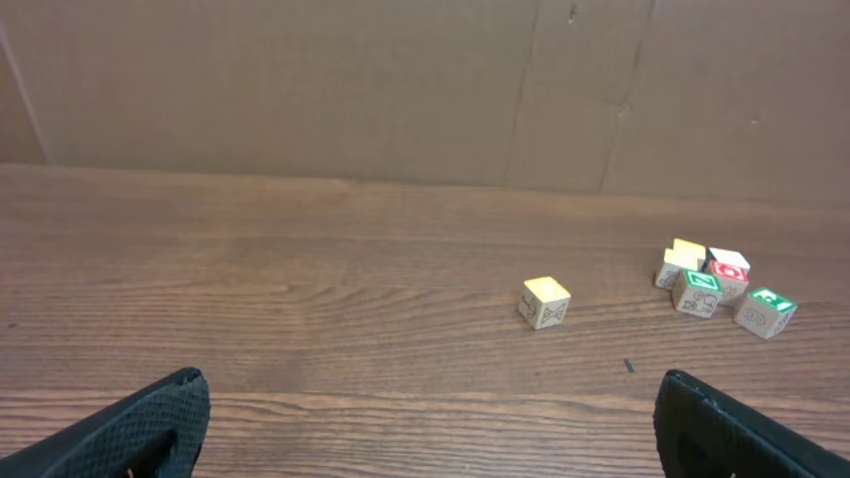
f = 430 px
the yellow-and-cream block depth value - 14.1 inches
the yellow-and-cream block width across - 1.6 inches
